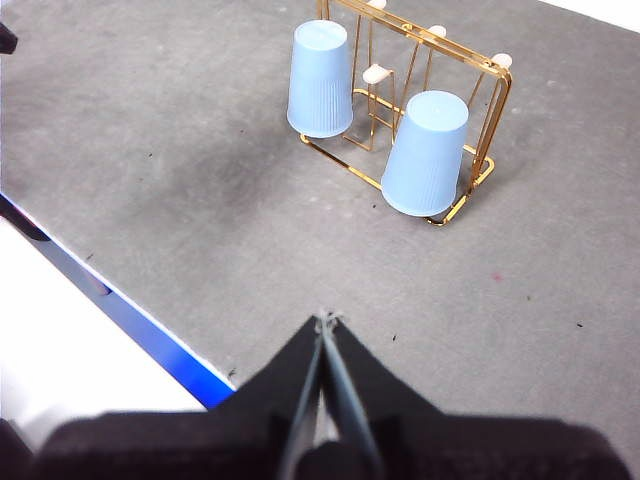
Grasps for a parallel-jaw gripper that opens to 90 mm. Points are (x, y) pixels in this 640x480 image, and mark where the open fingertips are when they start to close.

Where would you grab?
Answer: [[385, 133], [474, 150]]

